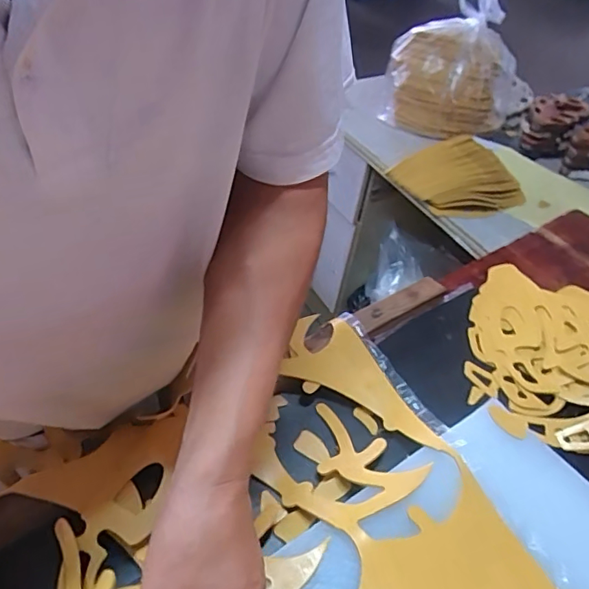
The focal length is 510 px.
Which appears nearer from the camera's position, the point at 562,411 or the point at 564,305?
the point at 562,411

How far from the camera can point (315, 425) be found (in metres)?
0.524

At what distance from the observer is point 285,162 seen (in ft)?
1.134

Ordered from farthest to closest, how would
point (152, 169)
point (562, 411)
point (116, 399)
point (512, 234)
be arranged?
1. point (512, 234)
2. point (562, 411)
3. point (116, 399)
4. point (152, 169)

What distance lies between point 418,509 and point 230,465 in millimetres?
202

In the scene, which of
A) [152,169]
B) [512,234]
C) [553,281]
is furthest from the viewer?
[512,234]

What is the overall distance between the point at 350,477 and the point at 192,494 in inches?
8.12

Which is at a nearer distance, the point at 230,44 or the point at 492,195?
the point at 230,44

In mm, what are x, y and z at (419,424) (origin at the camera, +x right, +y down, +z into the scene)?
(124, 129, 508)

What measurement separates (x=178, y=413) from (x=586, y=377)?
435 millimetres

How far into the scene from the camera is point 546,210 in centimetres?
108.6

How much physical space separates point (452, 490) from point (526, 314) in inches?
11.19

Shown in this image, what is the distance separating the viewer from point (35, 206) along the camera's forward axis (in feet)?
0.791

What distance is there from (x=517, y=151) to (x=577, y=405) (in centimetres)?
85.3

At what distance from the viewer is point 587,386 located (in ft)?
1.821

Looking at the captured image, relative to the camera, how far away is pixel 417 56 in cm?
117.4

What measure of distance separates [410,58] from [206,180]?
104.7 cm

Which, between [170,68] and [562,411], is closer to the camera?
[170,68]

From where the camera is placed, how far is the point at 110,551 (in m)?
0.405

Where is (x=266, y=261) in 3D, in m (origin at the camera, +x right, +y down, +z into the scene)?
(-0.019, -0.023, 0.348)

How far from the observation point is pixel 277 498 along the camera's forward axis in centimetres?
46.3

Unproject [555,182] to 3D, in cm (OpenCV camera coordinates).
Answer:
(58.2, -24.9, 114.2)

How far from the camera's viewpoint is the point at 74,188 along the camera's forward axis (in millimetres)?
249
